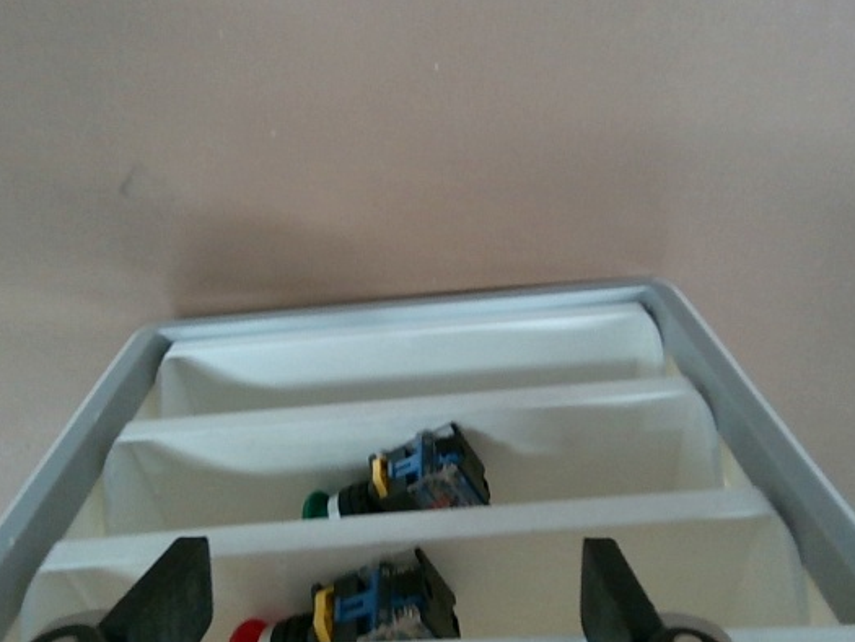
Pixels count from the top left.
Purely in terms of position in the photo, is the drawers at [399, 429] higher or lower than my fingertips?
higher
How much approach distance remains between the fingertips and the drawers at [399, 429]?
around 110 mm
